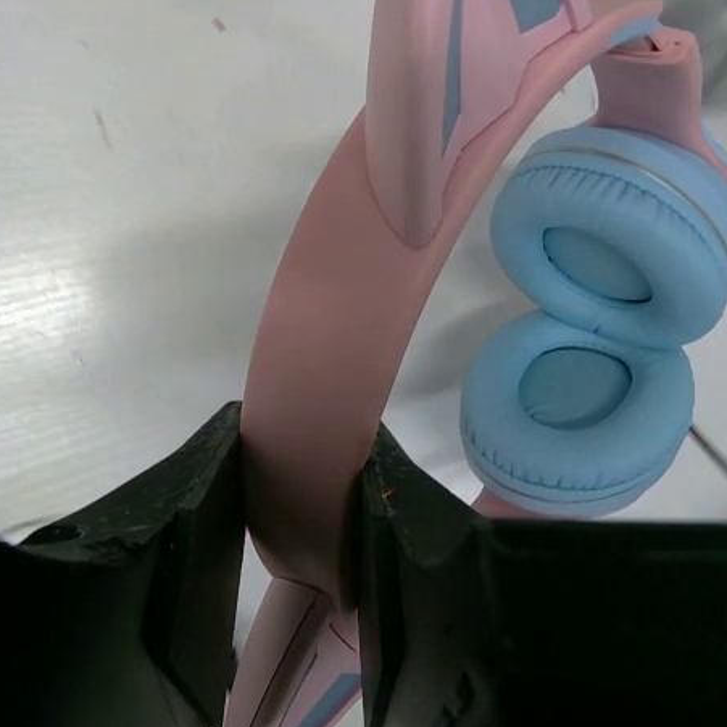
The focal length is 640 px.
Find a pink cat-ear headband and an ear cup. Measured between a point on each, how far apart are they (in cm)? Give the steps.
Pink cat-ear headband: pixel (619, 218), depth ≈ 18.5 cm
Ear cup: pixel (576, 418), depth ≈ 22.7 cm
Gap in the image plane ≈ 6.3 cm
Depth gap = 22.7 - 18.5 = 4.2 cm
Straight-line distance = √(gap in the image plane² + depth gap²) = √(6.3² + 4.2²) = 7.6 cm
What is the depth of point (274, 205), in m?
0.278
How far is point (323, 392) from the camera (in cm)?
11.2
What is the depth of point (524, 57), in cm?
11.1
